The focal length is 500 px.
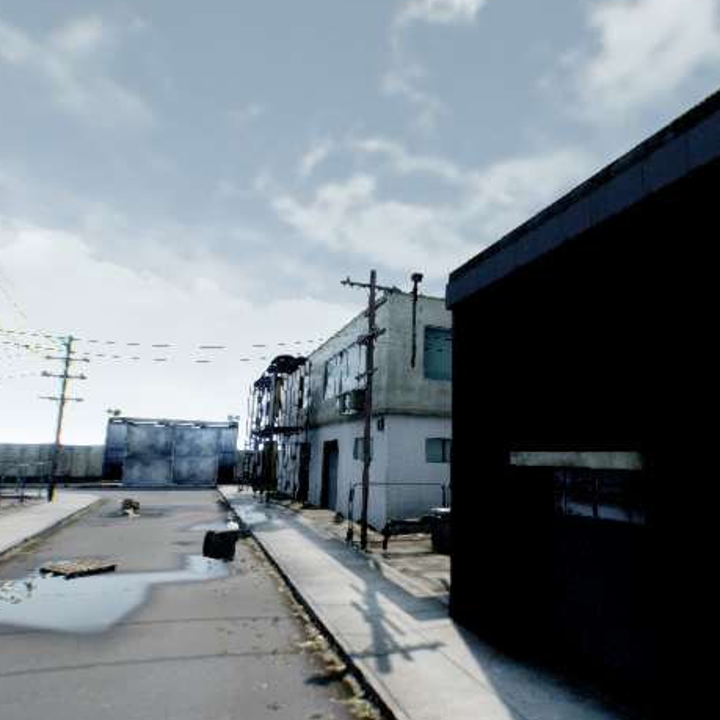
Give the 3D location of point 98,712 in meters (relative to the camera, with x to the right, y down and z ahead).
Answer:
(-3.33, 4.56, 6.60)

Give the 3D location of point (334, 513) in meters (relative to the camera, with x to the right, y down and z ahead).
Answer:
(-1.26, 8.42, 27.10)

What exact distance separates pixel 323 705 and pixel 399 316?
52.4 ft

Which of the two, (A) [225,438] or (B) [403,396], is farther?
(A) [225,438]

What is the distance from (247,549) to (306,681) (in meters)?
10.9

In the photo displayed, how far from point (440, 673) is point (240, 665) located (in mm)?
3185

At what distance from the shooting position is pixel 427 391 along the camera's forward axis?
20925 mm

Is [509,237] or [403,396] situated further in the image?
[403,396]

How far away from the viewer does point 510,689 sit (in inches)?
261

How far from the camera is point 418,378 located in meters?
20.9

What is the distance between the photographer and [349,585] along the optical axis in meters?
12.1

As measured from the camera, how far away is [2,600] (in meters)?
11.6

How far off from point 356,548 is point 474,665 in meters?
9.99

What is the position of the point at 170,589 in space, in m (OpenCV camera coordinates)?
(-4.59, 5.66, 12.55)

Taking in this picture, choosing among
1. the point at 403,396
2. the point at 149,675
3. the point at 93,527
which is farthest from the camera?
the point at 93,527

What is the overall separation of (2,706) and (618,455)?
8613mm

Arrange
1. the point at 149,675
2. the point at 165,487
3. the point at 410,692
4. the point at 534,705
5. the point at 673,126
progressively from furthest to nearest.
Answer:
1. the point at 165,487
2. the point at 149,675
3. the point at 410,692
4. the point at 534,705
5. the point at 673,126

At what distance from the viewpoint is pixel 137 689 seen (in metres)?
7.24

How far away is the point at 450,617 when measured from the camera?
31.6 ft

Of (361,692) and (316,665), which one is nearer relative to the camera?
(361,692)

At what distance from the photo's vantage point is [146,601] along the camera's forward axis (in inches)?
453

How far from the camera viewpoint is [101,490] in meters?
42.9

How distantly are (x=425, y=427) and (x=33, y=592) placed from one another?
13706 millimetres
